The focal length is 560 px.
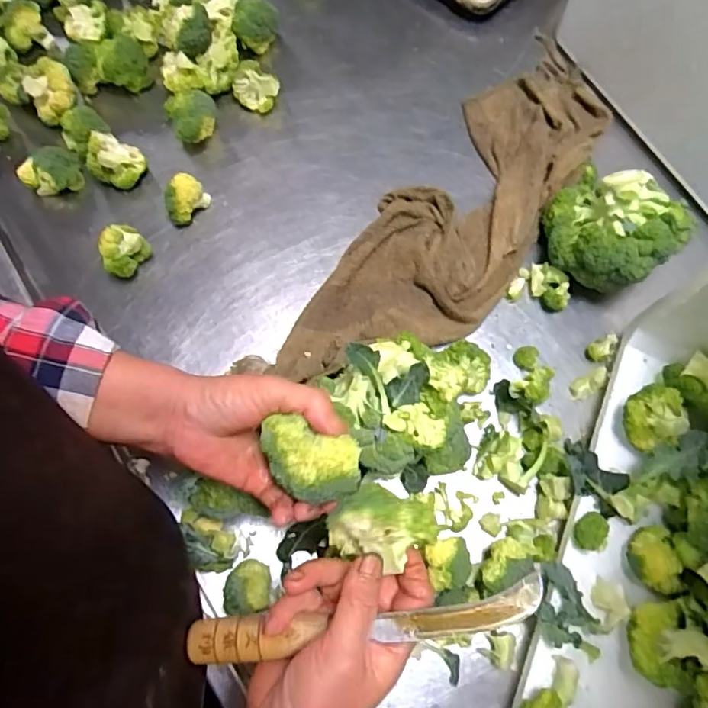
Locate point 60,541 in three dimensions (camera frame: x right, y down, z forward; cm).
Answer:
(-13.6, 8.7, 26.1)

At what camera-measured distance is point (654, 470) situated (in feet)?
1.472

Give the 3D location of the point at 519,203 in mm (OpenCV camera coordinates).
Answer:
(169, -154, 573)

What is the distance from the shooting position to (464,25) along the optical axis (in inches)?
27.26

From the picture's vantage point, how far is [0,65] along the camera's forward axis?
0.603 meters

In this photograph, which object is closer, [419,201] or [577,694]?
[577,694]

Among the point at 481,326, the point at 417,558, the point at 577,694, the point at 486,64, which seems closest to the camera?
the point at 417,558

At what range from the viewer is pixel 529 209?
0.575 m

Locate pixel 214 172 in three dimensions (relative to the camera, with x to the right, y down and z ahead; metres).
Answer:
(-0.150, -0.196, 0.607)

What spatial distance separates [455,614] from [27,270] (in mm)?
523

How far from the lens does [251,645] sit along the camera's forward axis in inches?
12.59

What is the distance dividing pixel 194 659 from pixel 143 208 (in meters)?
0.442

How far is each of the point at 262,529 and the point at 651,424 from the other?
0.347 metres

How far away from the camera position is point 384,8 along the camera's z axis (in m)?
0.686

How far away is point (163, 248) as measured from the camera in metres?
0.576

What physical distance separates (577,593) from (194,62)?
639 mm

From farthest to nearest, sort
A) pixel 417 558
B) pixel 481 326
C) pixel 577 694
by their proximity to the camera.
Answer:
pixel 481 326 → pixel 577 694 → pixel 417 558

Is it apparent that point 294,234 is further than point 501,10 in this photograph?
No

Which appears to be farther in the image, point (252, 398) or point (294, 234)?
point (294, 234)

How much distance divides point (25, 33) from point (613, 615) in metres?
0.812

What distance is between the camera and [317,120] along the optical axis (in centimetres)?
64.2

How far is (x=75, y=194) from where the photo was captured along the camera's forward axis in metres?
0.592

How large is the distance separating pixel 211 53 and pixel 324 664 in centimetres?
60.0
